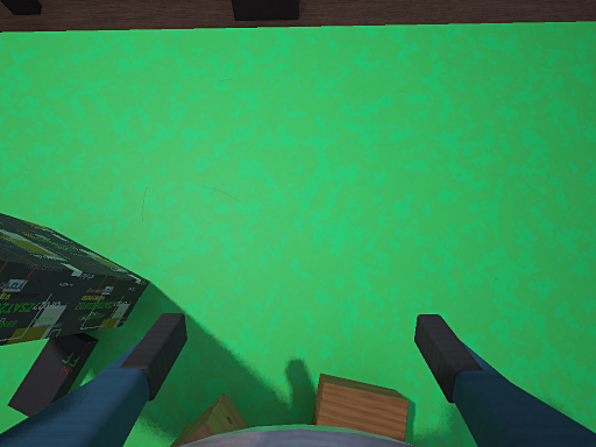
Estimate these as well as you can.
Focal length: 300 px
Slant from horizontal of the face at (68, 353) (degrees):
0°
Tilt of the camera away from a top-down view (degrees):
14°
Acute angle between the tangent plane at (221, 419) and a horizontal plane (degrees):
90°
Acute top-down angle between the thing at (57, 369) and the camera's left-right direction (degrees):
65°
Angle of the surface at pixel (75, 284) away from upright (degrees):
0°
